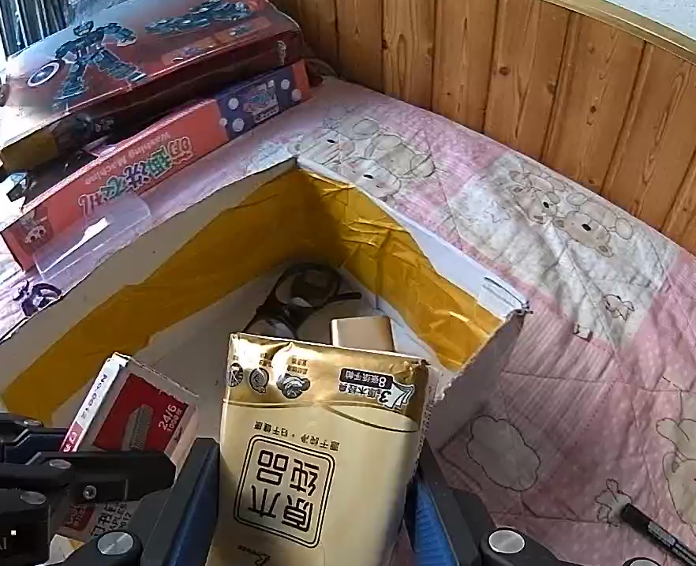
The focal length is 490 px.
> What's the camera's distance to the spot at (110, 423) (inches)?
Approximately 5.8 inches.
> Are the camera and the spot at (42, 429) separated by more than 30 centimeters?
No.
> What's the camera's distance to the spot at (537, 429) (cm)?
Roughly 34.9 centimeters.
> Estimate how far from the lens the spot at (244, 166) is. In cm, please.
Roughly 58.4 centimeters from the viewpoint.
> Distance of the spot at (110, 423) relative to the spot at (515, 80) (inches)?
Around 22.8 inches.
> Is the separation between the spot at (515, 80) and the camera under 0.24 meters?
No.
